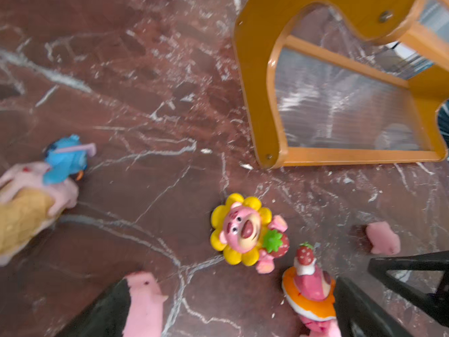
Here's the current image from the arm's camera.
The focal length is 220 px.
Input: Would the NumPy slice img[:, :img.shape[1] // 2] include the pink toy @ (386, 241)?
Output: no
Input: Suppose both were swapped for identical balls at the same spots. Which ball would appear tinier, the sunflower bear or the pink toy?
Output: the pink toy
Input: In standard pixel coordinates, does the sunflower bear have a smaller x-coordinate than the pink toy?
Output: yes
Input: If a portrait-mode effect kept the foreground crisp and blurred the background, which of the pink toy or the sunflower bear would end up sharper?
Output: the sunflower bear
